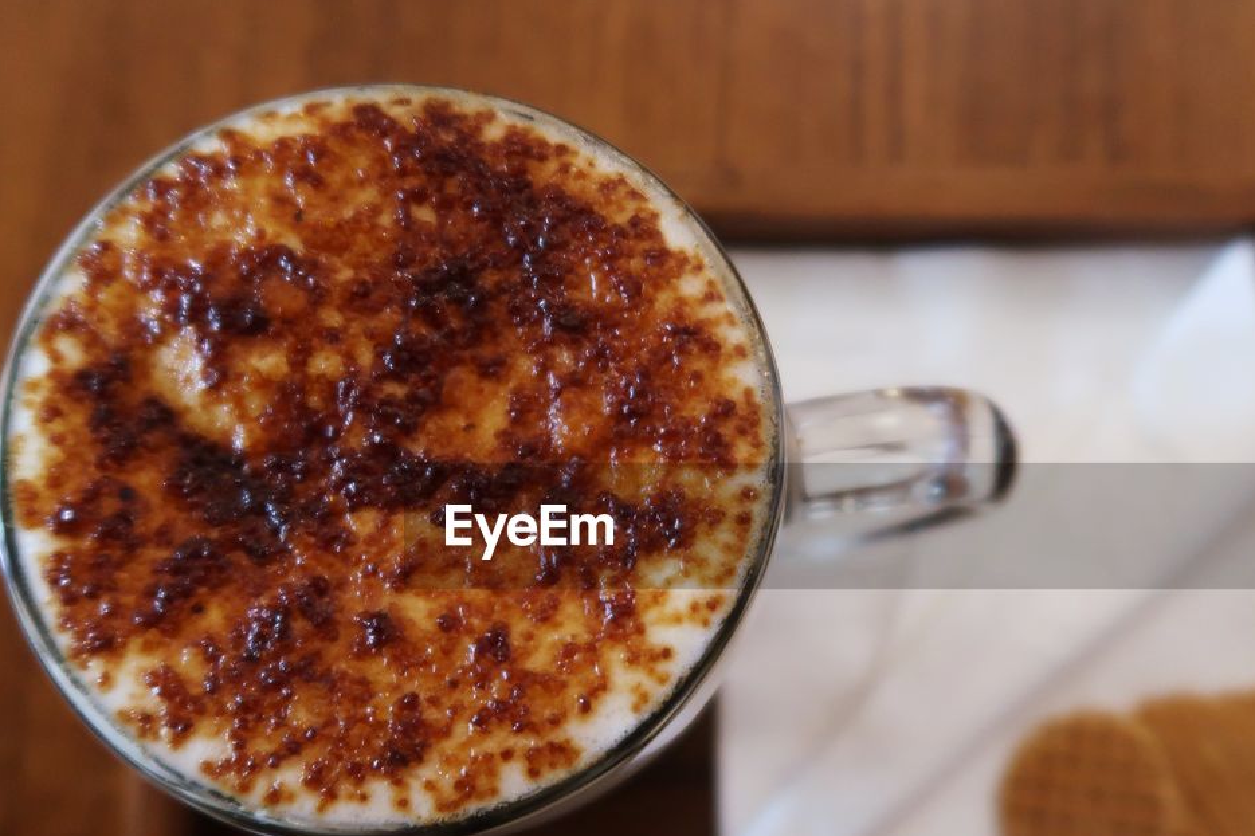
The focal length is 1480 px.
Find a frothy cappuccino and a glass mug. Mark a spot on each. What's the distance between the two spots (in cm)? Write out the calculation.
Frothy cappuccino: at (380, 432), depth ≈ 16.2 cm
Glass mug: at (808, 507), depth ≈ 19.7 cm
Offset in the image plane ≈ 5.1 cm
Depth offset = 19.7 - 16.2 = 3.5 cm
Total distance = √(offset in the image plane² + depth offset²) = √(5.1² + 3.5²) = 6.2 cm
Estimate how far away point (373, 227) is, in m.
0.167
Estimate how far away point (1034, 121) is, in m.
0.248
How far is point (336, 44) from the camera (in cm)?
24.9
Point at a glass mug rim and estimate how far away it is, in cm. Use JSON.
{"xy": [375, 833], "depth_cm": 15.4}
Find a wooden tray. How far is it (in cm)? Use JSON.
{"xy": [657, 823], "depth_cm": 21.3}
